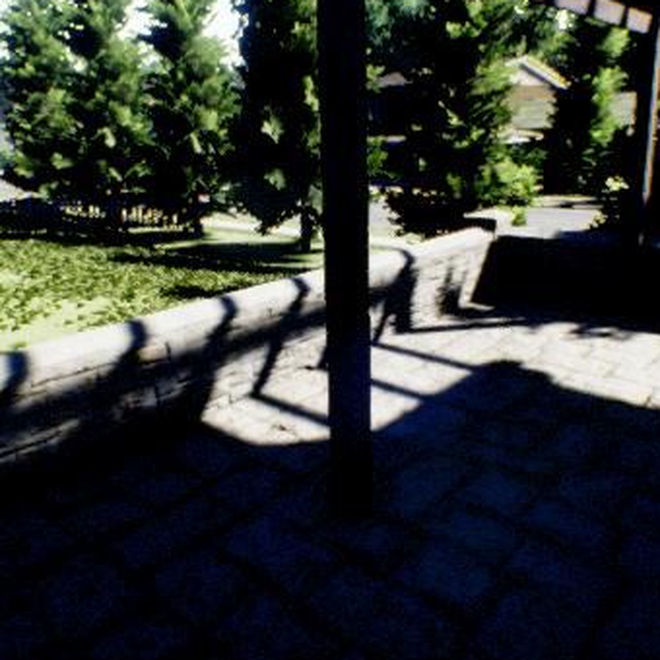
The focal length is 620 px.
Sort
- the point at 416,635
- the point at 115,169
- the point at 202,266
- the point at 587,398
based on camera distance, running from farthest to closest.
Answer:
1. the point at 115,169
2. the point at 202,266
3. the point at 587,398
4. the point at 416,635

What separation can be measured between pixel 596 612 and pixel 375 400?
2.37 m

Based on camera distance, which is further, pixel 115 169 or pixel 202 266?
pixel 115 169

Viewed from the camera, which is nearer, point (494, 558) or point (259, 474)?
point (494, 558)

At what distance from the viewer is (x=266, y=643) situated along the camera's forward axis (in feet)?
8.77

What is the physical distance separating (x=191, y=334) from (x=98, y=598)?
6.45ft

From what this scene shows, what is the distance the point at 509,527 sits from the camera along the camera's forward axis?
3391mm

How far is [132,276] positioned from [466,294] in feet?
23.2

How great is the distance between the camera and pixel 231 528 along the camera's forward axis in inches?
134

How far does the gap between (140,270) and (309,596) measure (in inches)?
438

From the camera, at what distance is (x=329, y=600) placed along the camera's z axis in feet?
9.52

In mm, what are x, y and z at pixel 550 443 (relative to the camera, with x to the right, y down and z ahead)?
(1455, 741, 4237)

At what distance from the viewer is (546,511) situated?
11.5 ft

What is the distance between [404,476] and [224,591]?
1353 millimetres

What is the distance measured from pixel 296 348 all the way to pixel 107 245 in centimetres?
1335

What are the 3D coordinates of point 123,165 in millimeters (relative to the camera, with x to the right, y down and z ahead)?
(-8577, -6818, 25020)

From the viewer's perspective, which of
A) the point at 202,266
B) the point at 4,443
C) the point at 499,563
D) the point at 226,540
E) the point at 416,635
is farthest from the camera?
the point at 202,266

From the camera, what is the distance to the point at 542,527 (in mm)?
3386

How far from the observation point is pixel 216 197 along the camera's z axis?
21.9 meters

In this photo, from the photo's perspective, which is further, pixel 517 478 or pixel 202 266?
pixel 202 266

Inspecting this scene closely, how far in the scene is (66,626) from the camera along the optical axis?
2.78 meters

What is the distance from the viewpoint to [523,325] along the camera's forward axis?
6692mm

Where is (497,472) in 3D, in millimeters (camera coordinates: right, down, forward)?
(1020, 860, 3904)
